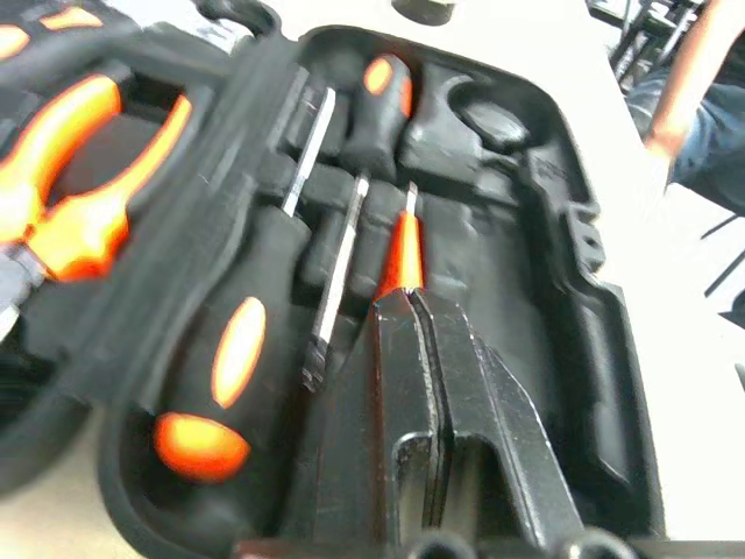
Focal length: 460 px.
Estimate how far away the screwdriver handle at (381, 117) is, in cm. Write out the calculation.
Real size ≈ 2.4 cm
Endpoints: (353, 110), (405, 123)
Apparent size = √((405 - 353)² + (123 - 110)²) = 54 px
Distance = focal length · real size / apparent size = 460 · 2.4 / 54 = 20.4 cm
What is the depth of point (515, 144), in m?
0.219
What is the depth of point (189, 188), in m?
0.142
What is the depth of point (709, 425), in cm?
16.3
